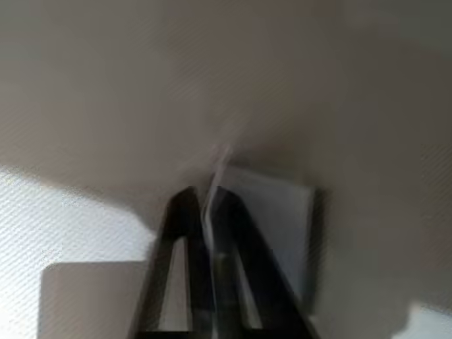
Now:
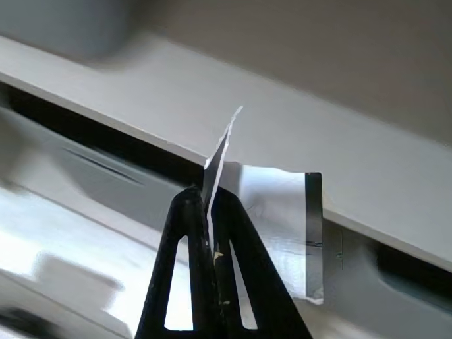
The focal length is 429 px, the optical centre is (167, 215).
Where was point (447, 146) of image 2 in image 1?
[433, 298]
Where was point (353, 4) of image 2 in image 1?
[257, 13]
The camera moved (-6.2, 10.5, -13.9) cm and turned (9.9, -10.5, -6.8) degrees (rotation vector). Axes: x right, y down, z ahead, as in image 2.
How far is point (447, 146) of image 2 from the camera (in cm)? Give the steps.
Match in image 1: (433, 298)
Lens distortion: too large to triangulate
Depth by eye ≈ 25.7 cm
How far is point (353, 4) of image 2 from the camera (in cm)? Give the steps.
Match in image 1: (257, 13)
Lens distortion: small
With the camera's turn undone = (257, 13) rotated by (-9.9, 10.5, 6.8) degrees = (354, 105)
Parallax in y = 105 - 4 = 101 px
Pixels from centre = 105 - 215 = -110 px
Depth = (focal length * move down - pixels from centre * move ahead) / parallax = (429 * 10.5 - (-110) * (-13.9)) / 101 = (4504.5 - 1529) / 101 = 2975.5 / 101 = 29.5 cm
